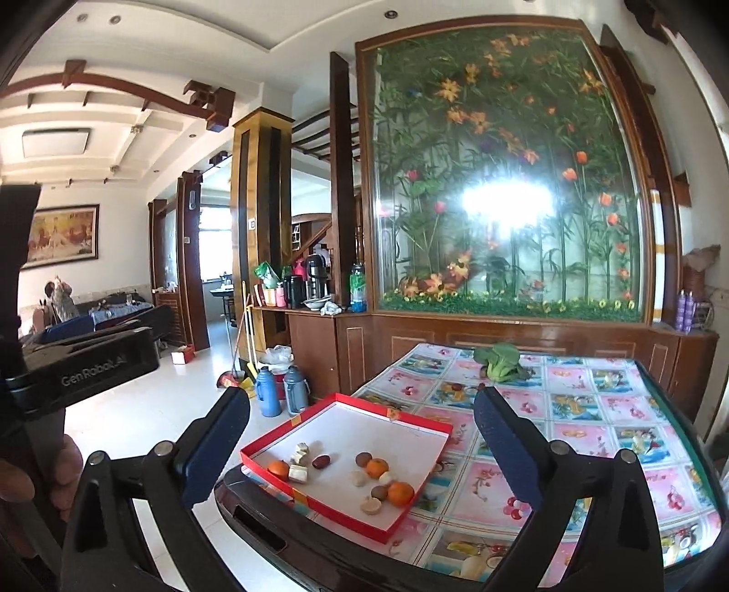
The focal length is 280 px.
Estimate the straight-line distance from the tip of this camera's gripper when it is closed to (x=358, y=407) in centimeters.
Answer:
45.5

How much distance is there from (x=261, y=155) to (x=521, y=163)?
2.03 m

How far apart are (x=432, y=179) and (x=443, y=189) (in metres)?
0.10

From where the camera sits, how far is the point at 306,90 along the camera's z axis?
2197mm

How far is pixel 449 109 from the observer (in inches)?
54.55

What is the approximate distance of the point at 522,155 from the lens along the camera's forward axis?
49.17 inches

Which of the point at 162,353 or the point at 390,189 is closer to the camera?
the point at 390,189

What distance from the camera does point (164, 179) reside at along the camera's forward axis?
330.2cm

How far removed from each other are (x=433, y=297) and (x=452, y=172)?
773 millimetres

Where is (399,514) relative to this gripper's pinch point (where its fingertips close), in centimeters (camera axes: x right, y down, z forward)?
(4.7, 22.4, 15.4)

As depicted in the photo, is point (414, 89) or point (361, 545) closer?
point (361, 545)

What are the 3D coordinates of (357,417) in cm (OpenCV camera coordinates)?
(-0.7, 21.6, 52.7)

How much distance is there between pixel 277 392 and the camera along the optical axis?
6.221 ft

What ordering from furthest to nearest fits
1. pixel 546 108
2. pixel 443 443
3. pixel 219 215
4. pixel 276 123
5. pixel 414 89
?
pixel 219 215, pixel 276 123, pixel 414 89, pixel 546 108, pixel 443 443

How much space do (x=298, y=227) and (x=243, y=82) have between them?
4089 millimetres

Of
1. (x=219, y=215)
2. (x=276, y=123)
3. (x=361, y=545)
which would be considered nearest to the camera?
(x=361, y=545)

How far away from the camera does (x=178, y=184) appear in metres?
3.06

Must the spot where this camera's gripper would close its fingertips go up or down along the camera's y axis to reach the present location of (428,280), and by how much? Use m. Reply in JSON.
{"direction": "up", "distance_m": 0.205}

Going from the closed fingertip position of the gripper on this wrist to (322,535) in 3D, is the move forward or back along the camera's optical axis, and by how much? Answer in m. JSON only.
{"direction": "forward", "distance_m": 0.120}

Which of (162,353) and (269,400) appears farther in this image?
(162,353)

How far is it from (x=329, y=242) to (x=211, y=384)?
1695mm

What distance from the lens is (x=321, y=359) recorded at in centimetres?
188.1

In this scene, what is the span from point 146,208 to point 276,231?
350.9cm

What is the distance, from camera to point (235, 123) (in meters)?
2.13

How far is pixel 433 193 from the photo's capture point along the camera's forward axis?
1.56m

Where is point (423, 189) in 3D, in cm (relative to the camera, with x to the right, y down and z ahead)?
(38.5, -73.3, 159.2)

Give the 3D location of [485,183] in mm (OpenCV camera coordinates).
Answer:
(721, -724, 1404)
